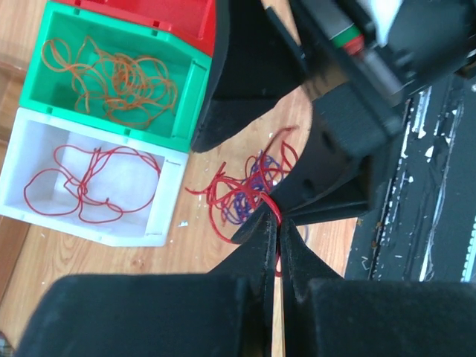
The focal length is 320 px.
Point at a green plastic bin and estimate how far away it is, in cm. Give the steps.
Position in the image: (50, 97)
Opposite edges: (103, 129), (132, 23)
Apparent size = √((132 - 103)² + (129 - 23)²) = 110 px
Physical size ≈ 12.1 cm
Depth = focal length × physical size / apparent size = 320 × 12.1 / 110 = 35.2 cm
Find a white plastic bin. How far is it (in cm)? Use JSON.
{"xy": [126, 182], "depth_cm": 42.6}
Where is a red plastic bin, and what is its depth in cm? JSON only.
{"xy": [183, 18], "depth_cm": 42.3}
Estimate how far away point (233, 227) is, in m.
0.432
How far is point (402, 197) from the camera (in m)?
0.433
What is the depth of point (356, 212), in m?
0.173
